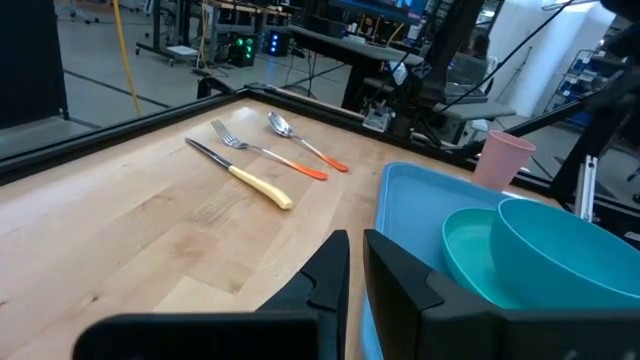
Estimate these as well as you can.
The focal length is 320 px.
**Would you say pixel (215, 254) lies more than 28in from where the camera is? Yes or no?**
no

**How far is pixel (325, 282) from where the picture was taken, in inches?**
2.7in

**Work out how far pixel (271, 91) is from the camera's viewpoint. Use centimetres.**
84.8cm

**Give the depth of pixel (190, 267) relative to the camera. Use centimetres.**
29.8cm

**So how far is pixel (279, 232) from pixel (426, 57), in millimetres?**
497mm

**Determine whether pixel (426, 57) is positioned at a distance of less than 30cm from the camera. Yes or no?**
no

